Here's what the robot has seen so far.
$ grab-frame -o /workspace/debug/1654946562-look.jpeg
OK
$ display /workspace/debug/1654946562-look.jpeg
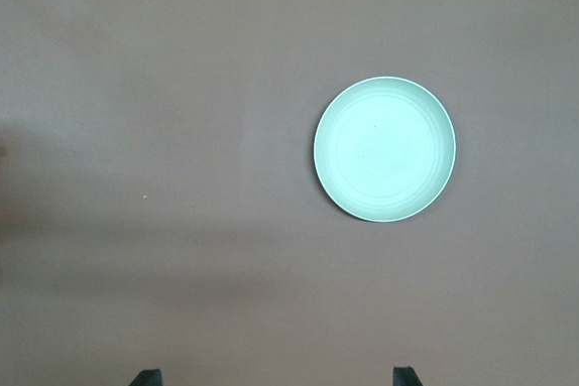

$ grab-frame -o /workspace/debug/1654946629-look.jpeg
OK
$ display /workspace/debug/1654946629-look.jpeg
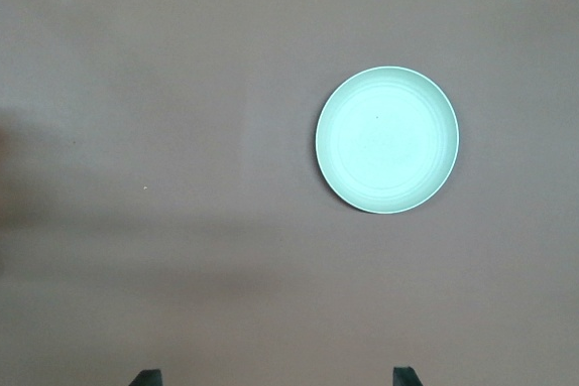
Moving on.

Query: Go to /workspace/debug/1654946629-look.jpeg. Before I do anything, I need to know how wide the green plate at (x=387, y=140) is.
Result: About 9.0 inches
